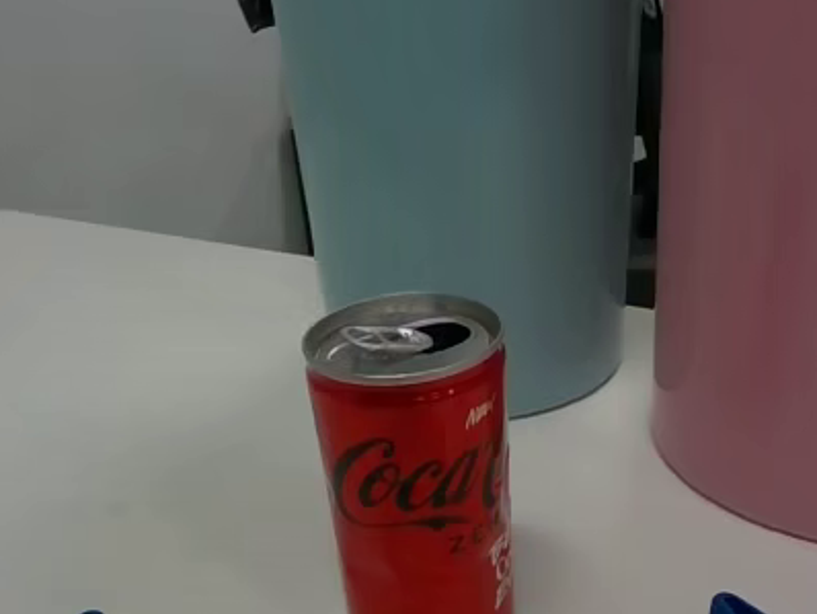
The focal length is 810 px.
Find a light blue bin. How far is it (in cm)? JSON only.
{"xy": [462, 66], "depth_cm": 28.7}
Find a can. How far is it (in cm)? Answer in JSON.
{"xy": [411, 417], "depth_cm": 19.2}
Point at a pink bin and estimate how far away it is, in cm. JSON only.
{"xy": [781, 343], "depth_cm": 25.1}
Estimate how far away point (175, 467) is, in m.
0.36
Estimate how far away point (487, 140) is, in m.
0.30
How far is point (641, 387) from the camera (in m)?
0.38
